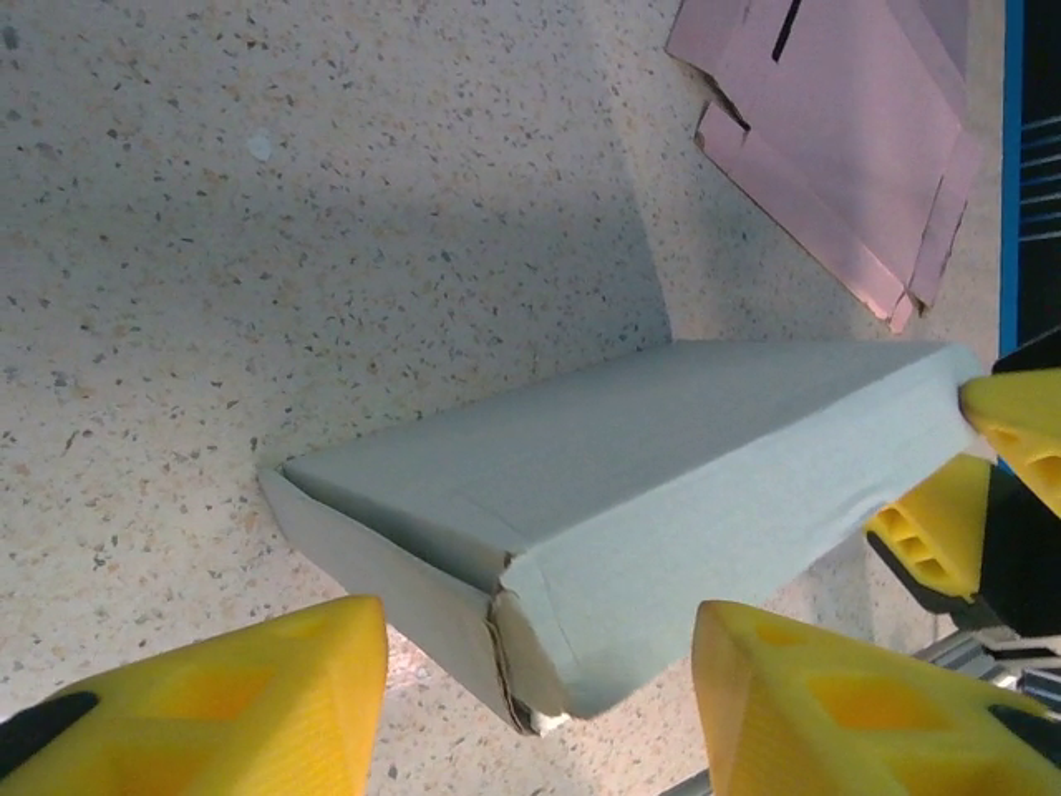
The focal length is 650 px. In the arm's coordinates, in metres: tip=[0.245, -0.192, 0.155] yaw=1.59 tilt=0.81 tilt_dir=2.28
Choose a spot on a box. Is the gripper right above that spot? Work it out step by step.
Box: at (542, 531)
Spot straight below the gripper: (465, 601)
Error right in the image ≈ 0.011 m
Error up in the image ≈ 0.012 m
Image right, in the arm's axes = (cos(yaw), sin(yaw)) = (cos(1.59), sin(1.59)) = (-0.019, 1.000)
Image up, in the arm's axes = (-sin(yaw), cos(yaw)) = (-1.000, -0.019)
Move = error right * image right + error up * image up = 0.011 * (-0.019, 1.000) + 0.012 * (-1.000, -0.019) = (-0.012, 0.011) m
Target = tip + move = (0.245, -0.192) + (-0.012, 0.011) = (0.233, -0.181) m
Length of the move = sqrt((-0.012)^2 + 0.011^2) = 0.016 m
Lined up (within 0.02 m)? 0.016 < 0.02, so yes
